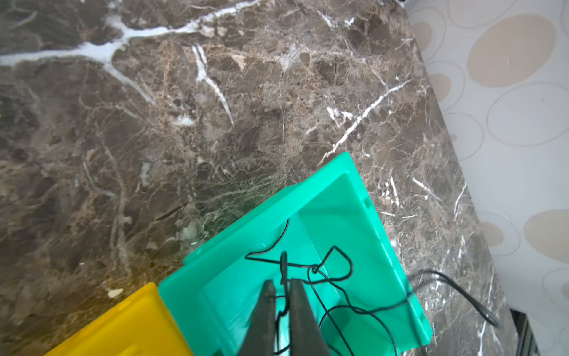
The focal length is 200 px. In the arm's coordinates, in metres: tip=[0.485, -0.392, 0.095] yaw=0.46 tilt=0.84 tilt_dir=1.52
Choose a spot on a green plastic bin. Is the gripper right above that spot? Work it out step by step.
Green plastic bin: at (210, 293)
Spot straight below the gripper: (235, 268)
Offset right in the image ~ -0.018 m
Offset up in the image ~ -0.013 m
Image right, in the arm's axes = (cos(yaw), sin(yaw)) = (cos(0.46), sin(0.46)) = (0.896, 0.444)
Image up, in the arm's axes = (-sin(yaw), cos(yaw)) = (-0.444, 0.896)
Move = offset right * image right + offset up * image up = -0.018 * (0.896, 0.444) + (-0.013) * (-0.444, 0.896) = (-0.010, -0.020) m
New position = tip + move = (0.485, -0.392) + (-0.010, -0.020) = (0.475, -0.412) m
Distance to move = sqrt((-0.010)**2 + (-0.020)**2) = 0.022 m
Lined up (within 0.02 m)? 0.022 >= 0.02, so no
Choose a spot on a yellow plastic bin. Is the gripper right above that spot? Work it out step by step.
Yellow plastic bin: at (135, 329)
Spot straight below the gripper: (235, 268)
Offset right in the image ~ -0.056 m
Offset up in the image ~ -0.002 m
Image right, in the arm's axes = (cos(yaw), sin(yaw)) = (cos(0.46), sin(0.46)) = (0.896, 0.444)
Image up, in the arm's axes = (-sin(yaw), cos(yaw)) = (-0.444, 0.896)
Move = offset right * image right + offset up * image up = -0.056 * (0.896, 0.444) + (-0.002) * (-0.444, 0.896) = (-0.049, -0.027) m
New position = tip + move = (0.485, -0.392) + (-0.049, -0.027) = (0.436, -0.419) m
Distance to move = sqrt((-0.049)**2 + (-0.027)**2) = 0.056 m
Lined up (within 0.02 m)? 0.056 >= 0.02, so no
